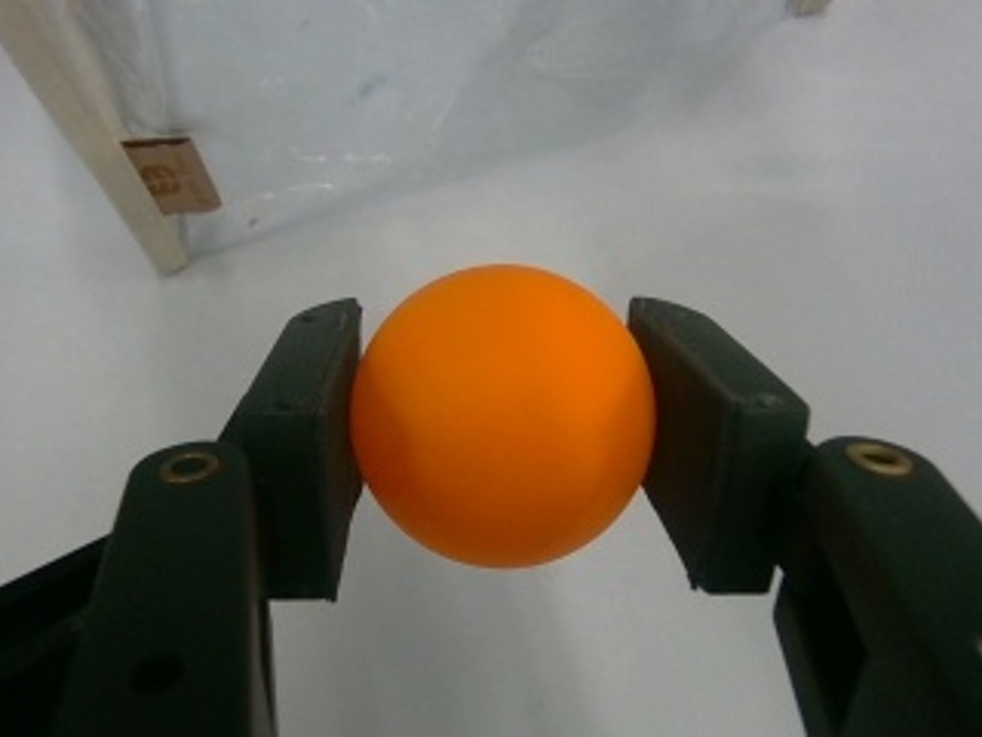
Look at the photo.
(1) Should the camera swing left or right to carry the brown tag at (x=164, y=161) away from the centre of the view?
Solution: Right
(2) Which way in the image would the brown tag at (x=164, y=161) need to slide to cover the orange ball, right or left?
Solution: Right
